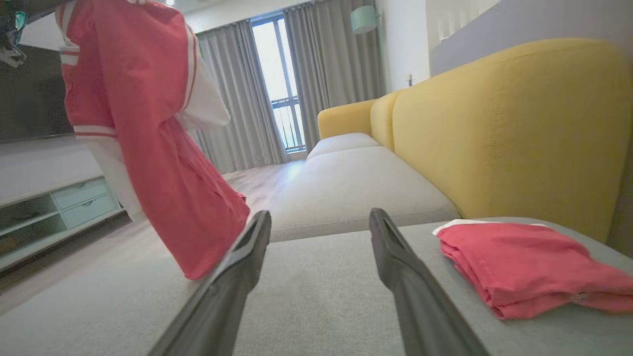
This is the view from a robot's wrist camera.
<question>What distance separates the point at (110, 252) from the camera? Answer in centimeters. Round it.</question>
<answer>166</answer>
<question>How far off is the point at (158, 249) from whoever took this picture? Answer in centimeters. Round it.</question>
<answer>157</answer>
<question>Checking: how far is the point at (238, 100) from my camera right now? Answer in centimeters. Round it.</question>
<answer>374</answer>
